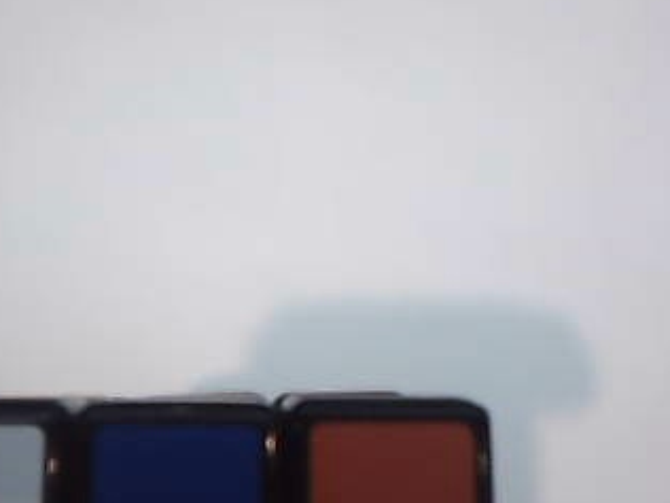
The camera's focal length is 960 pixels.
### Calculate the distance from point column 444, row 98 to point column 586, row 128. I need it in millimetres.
39 mm

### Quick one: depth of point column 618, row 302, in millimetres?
256 mm

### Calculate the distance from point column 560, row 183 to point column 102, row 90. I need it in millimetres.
128 mm

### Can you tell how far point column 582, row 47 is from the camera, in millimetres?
275 mm

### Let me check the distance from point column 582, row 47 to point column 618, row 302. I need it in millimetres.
73 mm

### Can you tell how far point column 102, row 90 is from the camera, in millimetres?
265 mm

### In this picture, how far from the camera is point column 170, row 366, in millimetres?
246 mm

